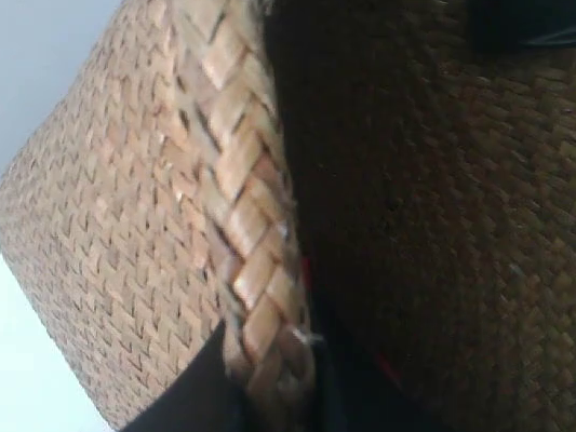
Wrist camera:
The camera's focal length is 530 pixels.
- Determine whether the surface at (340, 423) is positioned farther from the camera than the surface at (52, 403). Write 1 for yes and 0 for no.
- 0
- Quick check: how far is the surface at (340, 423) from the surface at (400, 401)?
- roughly 0.4 in
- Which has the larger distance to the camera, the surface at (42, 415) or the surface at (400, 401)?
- the surface at (42, 415)
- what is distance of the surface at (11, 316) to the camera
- roughly 19.7 in
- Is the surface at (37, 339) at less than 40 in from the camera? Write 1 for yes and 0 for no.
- 1
